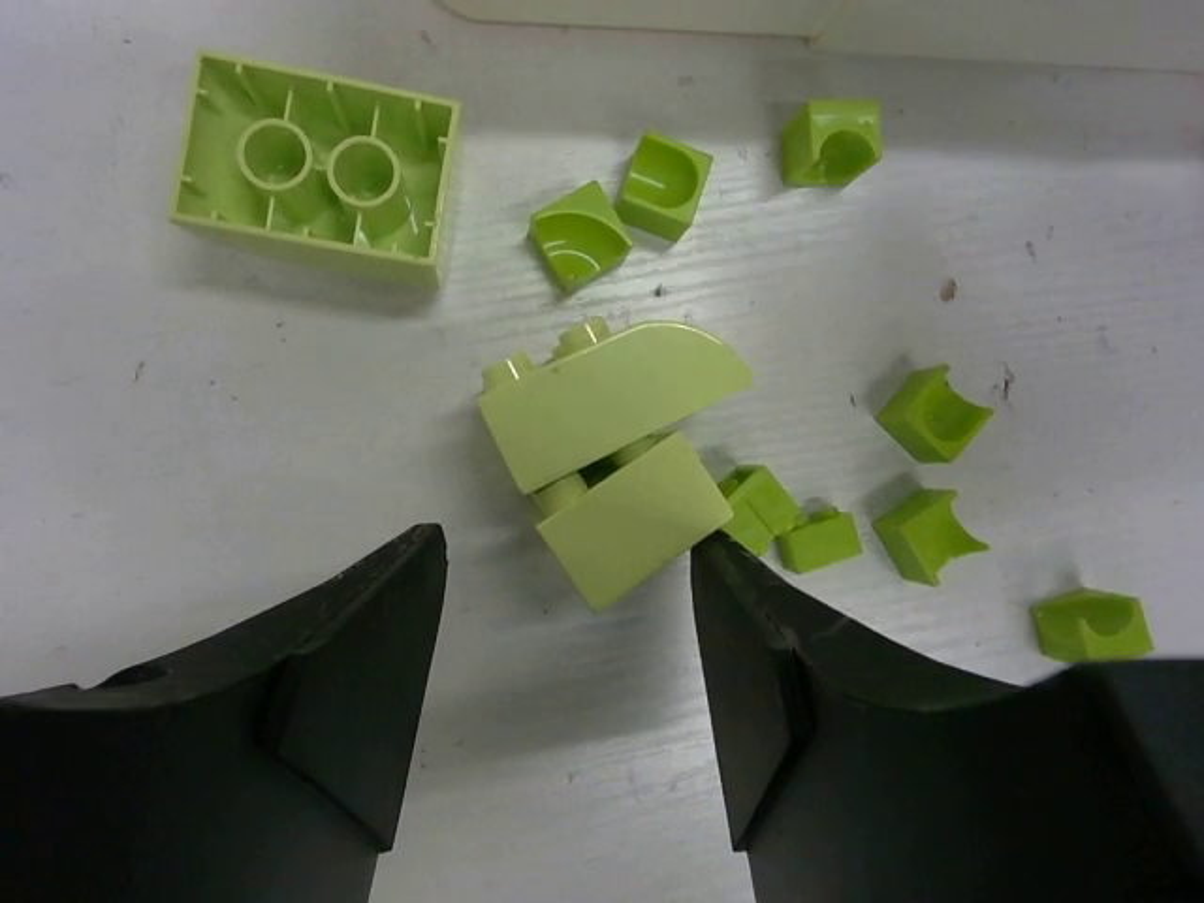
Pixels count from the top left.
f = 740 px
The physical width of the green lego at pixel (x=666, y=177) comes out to 0.6 in.
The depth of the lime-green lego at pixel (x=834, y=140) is 6.2 in.
